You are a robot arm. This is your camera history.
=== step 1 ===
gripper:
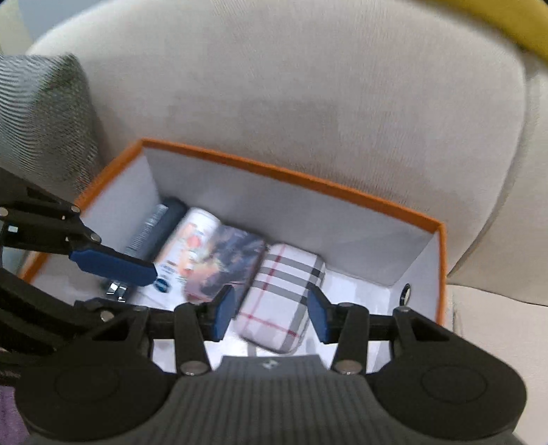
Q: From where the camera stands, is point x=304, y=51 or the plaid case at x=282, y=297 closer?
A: point x=304, y=51
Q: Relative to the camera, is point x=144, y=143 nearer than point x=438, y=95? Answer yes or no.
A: no
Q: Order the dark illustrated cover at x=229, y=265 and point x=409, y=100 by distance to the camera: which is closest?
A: point x=409, y=100
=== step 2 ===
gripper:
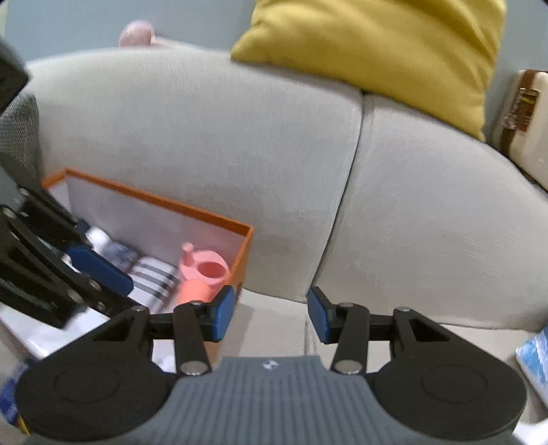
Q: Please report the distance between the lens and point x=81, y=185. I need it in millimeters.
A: 295 mm
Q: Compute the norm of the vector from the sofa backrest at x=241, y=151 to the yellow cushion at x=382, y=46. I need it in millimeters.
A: 228 mm
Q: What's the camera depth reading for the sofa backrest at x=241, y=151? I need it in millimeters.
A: 306 mm
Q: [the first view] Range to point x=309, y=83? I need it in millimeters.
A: 196 mm
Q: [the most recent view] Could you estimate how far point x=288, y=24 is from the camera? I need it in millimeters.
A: 265 mm
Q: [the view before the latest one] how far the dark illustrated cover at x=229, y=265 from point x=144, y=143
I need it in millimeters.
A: 148 mm
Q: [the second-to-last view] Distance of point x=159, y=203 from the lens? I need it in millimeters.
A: 290 mm
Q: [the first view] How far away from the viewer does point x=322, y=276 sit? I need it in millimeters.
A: 248 mm
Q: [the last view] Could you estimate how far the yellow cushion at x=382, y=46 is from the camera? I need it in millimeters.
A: 260 mm
